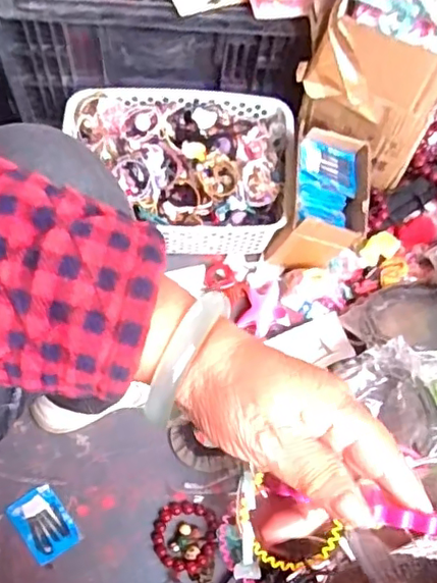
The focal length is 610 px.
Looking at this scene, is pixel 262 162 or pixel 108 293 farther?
pixel 262 162

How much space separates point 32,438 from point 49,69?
499 mm

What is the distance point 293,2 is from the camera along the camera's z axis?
792 millimetres

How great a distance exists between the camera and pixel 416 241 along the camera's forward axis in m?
0.912

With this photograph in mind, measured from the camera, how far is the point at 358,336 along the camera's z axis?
0.822 m

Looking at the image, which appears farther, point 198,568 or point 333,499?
point 198,568

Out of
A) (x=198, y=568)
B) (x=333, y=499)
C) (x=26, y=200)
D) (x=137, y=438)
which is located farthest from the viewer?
(x=137, y=438)

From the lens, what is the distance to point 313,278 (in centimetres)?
84.6

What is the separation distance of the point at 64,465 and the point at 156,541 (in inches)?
6.18

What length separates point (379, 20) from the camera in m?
0.740

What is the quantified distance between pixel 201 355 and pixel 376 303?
615mm

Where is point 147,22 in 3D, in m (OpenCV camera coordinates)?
(-0.090, -0.308, 0.813)

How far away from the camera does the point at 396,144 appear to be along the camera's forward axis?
83.3 cm

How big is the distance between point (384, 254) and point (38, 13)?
0.531 meters

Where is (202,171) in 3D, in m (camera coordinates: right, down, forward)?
(-0.024, -0.141, 0.825)

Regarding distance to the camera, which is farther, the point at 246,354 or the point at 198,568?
the point at 198,568

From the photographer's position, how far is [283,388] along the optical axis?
27.3cm

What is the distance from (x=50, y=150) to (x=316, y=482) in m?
0.265

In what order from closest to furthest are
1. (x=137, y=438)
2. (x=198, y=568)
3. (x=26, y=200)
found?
(x=26, y=200), (x=198, y=568), (x=137, y=438)

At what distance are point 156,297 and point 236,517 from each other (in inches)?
19.55

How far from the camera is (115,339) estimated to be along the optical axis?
276mm

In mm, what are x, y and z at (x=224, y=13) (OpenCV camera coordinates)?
(3, -313, 811)

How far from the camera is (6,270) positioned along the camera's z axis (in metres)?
0.274
